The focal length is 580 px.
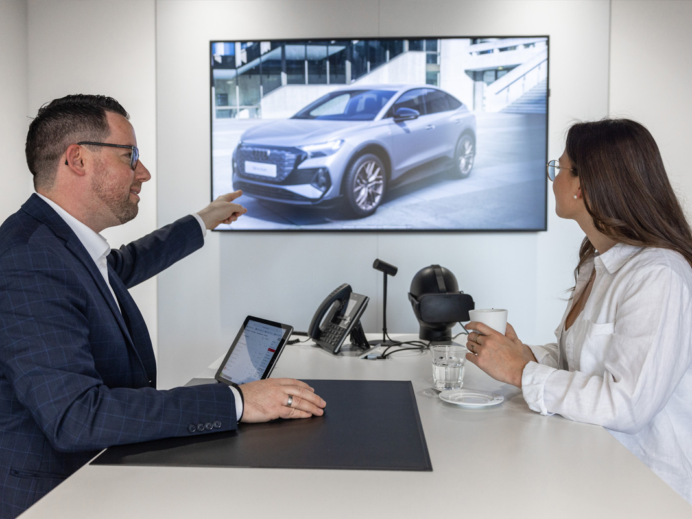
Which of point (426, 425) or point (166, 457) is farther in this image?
point (426, 425)

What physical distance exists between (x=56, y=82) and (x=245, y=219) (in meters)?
1.44

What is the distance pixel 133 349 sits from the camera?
54.5 inches

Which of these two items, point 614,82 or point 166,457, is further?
point 614,82

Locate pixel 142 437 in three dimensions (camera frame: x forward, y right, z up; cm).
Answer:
(112, -40, -35)

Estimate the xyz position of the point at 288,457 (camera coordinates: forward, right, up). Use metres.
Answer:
(1.06, -0.11, -0.37)

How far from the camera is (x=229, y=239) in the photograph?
342 cm

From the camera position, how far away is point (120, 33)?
3423 millimetres

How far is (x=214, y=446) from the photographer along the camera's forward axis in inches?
44.2

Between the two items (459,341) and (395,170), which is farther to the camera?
(395,170)

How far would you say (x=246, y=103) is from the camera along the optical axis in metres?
3.37

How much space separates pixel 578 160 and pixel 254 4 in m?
2.48

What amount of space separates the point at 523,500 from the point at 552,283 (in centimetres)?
265

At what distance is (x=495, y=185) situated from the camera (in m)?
3.36

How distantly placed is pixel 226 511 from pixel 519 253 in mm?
2818

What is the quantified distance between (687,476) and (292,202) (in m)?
2.47

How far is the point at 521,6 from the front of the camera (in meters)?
3.31

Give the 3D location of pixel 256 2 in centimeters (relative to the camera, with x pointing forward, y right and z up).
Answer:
(337, -53, 150)

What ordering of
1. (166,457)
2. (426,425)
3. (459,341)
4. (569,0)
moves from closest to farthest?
(166,457)
(426,425)
(459,341)
(569,0)

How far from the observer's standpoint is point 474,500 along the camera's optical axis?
2.98ft

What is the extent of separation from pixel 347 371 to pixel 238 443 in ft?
2.43

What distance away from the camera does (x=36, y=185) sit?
147cm

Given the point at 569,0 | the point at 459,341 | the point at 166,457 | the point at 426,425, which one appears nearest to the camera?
the point at 166,457
